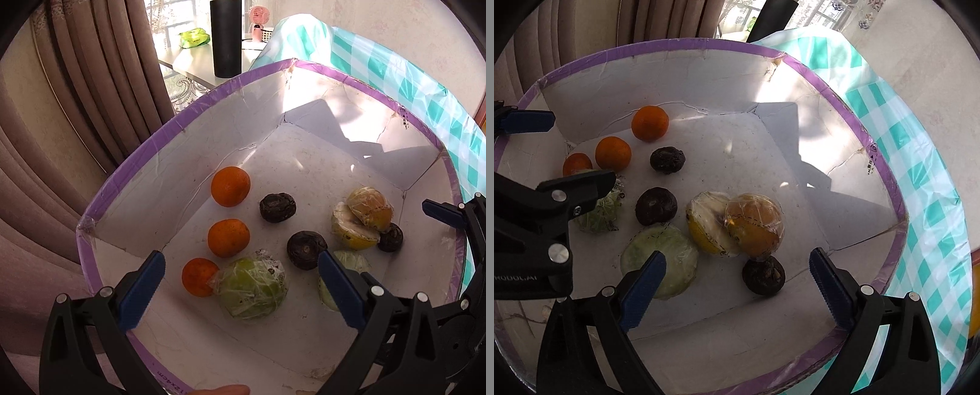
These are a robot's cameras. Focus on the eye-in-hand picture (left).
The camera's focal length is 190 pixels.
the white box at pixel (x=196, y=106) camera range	5.5 in
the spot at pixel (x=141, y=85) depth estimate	18.4 in
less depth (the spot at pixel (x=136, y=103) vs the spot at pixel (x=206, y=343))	the spot at pixel (x=206, y=343)
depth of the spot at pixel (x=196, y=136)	6.2 in
